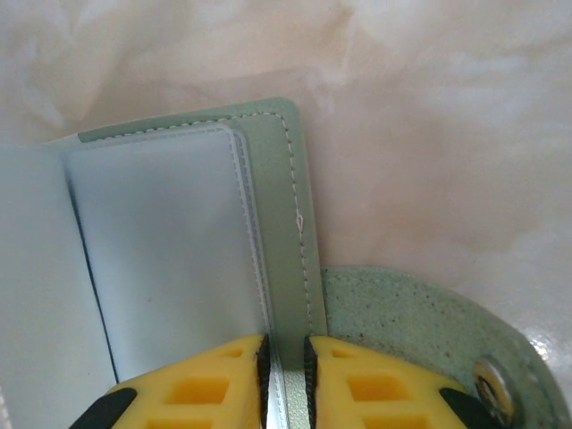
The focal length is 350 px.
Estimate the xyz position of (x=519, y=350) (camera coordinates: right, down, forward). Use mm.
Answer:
(49, 28, 73)

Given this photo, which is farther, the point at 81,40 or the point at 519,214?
the point at 81,40

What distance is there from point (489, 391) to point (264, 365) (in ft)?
0.160

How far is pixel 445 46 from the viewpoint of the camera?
0.235 feet

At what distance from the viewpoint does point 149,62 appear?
91mm

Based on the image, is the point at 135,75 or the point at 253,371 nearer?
the point at 253,371

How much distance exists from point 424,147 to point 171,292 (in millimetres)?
73

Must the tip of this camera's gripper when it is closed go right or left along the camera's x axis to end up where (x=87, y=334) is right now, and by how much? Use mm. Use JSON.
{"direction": "left", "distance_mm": 56}

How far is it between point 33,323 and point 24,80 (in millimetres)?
73

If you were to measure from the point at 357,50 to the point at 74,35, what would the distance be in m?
0.078

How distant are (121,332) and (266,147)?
2.76 inches

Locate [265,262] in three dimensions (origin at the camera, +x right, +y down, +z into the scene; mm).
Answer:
(-5, 11, 85)

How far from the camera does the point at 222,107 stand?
0.283ft

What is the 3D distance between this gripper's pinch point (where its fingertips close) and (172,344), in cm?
3.3

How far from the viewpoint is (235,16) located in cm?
8.3

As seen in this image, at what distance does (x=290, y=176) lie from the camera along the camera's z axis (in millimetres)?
79

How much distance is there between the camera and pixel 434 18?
0.071 meters

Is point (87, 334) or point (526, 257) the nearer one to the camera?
point (526, 257)

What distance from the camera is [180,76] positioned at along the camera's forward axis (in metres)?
0.090

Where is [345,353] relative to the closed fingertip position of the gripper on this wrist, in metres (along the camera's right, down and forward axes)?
(0.013, -0.005, -0.014)

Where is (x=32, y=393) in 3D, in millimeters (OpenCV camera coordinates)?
(-57, 40, 79)

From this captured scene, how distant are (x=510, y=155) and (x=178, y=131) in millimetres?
74

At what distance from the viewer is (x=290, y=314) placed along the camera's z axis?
8.7 centimetres

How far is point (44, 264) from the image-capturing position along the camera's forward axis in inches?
3.36
